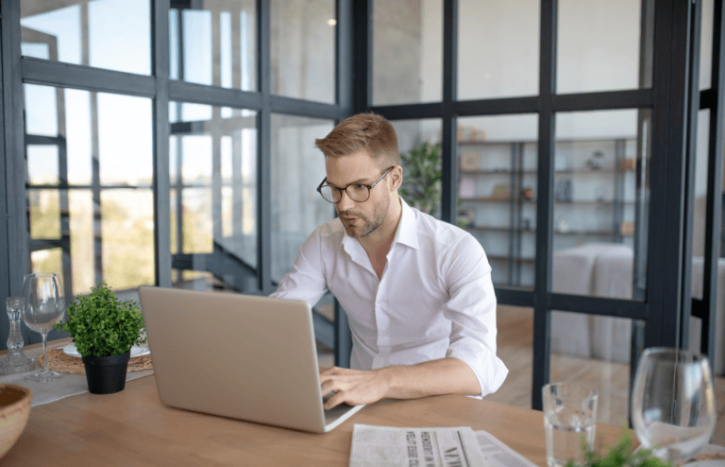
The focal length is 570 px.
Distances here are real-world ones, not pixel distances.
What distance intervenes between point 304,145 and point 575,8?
1.42 meters

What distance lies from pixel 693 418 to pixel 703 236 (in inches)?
73.4

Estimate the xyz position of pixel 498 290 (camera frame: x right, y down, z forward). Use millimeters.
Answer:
(649, 272, 2711)

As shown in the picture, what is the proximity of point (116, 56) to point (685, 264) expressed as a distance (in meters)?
2.37

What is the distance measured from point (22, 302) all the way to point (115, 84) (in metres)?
0.92

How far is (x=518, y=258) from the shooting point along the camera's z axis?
3.08 meters

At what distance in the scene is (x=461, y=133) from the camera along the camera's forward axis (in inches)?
114

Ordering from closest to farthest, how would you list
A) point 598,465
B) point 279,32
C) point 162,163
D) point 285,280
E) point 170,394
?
point 598,465 < point 170,394 < point 285,280 < point 162,163 < point 279,32

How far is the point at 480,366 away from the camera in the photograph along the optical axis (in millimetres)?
1428

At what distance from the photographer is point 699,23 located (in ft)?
7.38

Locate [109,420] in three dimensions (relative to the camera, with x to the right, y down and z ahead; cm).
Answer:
(-52, 38, 117)

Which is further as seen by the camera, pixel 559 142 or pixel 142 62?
pixel 559 142

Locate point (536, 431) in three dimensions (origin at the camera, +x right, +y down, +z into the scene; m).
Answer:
(0.33, 0.38, 1.09)

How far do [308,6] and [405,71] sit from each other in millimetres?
652

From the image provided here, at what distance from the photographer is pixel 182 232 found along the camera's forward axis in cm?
242

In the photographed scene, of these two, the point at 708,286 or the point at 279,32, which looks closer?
the point at 708,286

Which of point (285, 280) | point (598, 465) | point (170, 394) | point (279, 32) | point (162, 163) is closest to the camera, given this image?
point (598, 465)

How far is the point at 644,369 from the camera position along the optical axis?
0.74 metres

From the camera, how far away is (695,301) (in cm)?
235

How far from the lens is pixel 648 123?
2.38 metres

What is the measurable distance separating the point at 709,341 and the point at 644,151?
811 millimetres

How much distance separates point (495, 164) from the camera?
10.4 ft

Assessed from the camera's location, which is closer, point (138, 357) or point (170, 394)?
point (170, 394)
